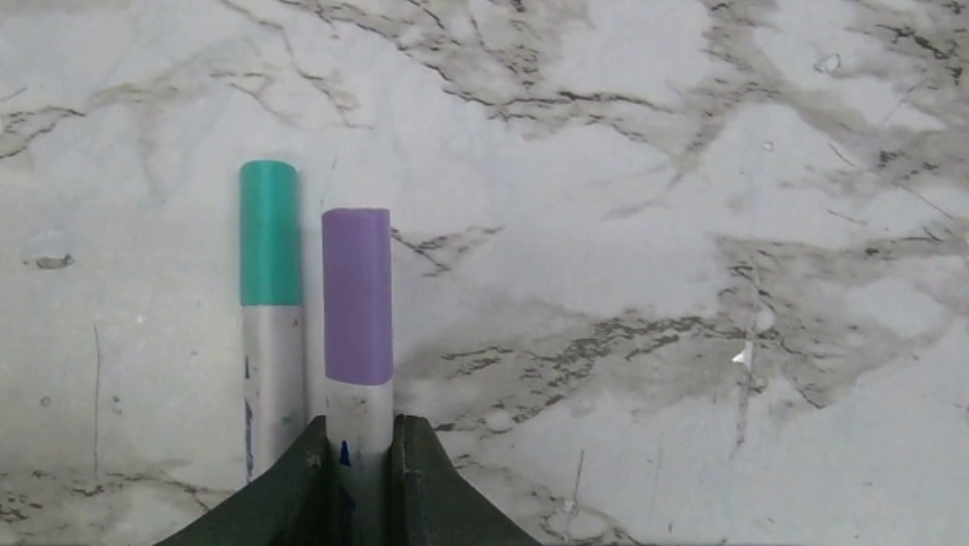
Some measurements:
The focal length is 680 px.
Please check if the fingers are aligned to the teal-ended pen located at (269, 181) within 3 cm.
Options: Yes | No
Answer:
No
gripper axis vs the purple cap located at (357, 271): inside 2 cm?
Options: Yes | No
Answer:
No
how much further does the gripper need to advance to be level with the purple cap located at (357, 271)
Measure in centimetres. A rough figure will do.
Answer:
1 cm
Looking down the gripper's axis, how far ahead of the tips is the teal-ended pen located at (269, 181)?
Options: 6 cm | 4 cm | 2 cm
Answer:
4 cm
